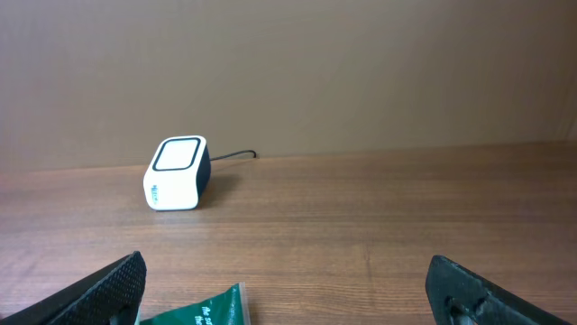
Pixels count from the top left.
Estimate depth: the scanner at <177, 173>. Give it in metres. about 0.468 m
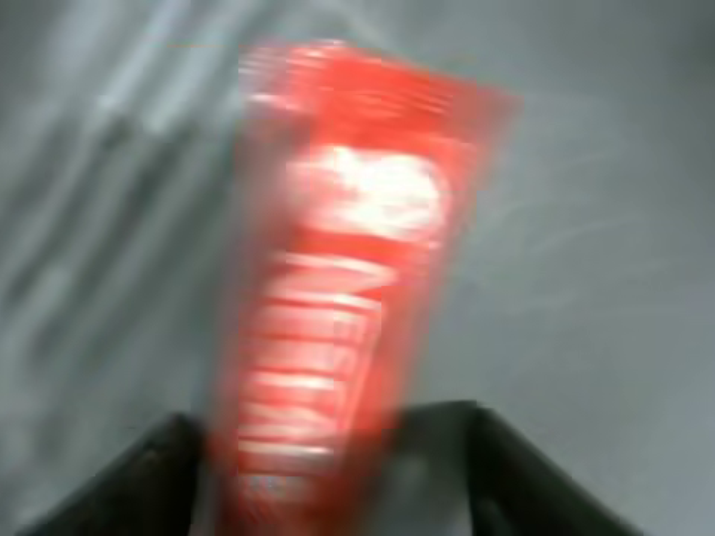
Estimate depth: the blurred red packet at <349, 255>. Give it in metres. about 0.078 m
